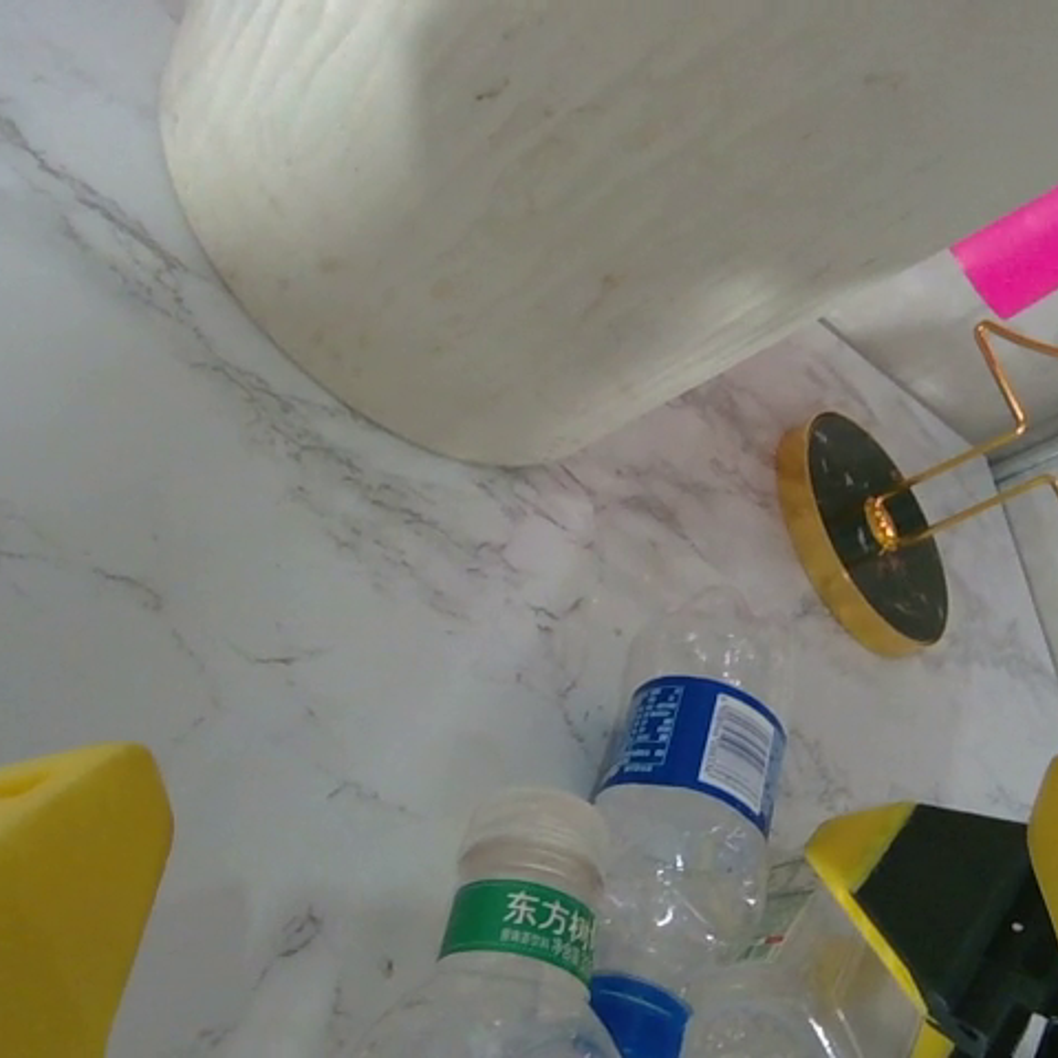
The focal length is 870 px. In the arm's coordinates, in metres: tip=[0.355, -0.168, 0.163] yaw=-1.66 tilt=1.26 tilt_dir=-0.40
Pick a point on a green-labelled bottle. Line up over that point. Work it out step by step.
Green-labelled bottle: pixel (523, 926)
Spot straight below the gripper: (113, 947)
Offset right in the image ≈ 0.082 m
Offset up in the image ≈ 0.011 m
Image right, in the arm's axes = (cos(yaw), sin(yaw)) = (cos(-1.66), sin(-1.66)) = (-0.089, -0.996)
Image up, in the arm's axes = (-sin(yaw), cos(yaw)) = (0.996, -0.089)
Move = offset right × image right + offset up × image up = 0.082 × (-0.089, -0.996) + 0.011 × (0.996, -0.089) = (0.004, -0.083) m
Goal = tip + move = (0.355, -0.168) + (0.004, -0.083) = (0.359, -0.251) m
Distance to move = √(0.004² + (-0.083)²) = 0.083 m
Lined up to begin with (within 0.02 m)? 0.083 ≥ 0.02, so no
